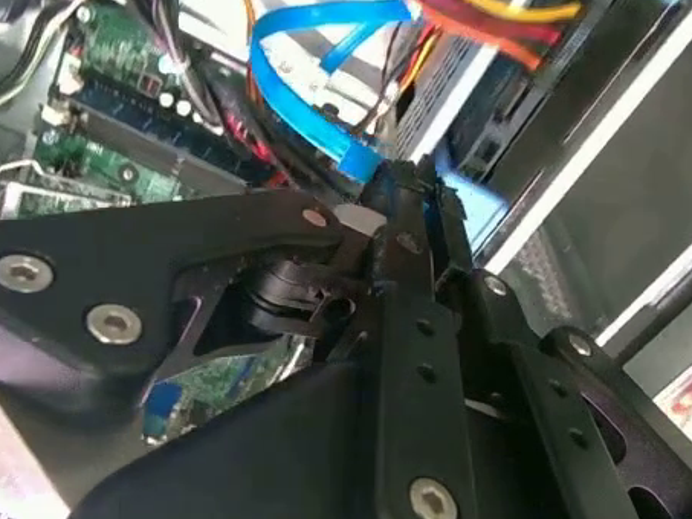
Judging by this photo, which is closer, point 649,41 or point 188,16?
point 649,41

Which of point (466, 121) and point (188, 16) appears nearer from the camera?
point (466, 121)

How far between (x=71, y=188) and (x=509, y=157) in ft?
0.828

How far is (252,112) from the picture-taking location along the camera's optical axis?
0.824 feet

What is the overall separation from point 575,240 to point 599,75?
0.407ft

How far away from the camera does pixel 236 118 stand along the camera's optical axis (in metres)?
0.257

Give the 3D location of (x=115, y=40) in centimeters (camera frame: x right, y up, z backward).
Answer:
(-11.2, 10.7, -29.5)

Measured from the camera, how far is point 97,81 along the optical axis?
0.988 ft

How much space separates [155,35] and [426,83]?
4.15 inches

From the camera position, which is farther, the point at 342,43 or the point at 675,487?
the point at 342,43

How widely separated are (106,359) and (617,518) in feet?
0.203

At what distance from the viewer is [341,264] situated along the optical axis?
4.49 inches

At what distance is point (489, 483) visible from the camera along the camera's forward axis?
78mm

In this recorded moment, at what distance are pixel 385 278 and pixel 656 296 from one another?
4.41 inches

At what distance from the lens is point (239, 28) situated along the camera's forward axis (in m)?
0.298

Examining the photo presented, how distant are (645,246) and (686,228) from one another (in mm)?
22

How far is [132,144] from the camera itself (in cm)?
30.2

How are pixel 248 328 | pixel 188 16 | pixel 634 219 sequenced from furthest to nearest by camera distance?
pixel 188 16
pixel 634 219
pixel 248 328

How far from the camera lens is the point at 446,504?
6.4cm

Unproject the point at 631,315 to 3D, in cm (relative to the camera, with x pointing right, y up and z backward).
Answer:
(8.7, -1.7, -18.1)

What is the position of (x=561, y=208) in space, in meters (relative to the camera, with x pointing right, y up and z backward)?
(0.105, 0.025, -0.291)

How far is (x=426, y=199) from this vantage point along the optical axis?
15.2cm

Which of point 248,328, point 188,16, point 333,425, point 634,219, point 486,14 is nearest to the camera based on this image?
point 333,425
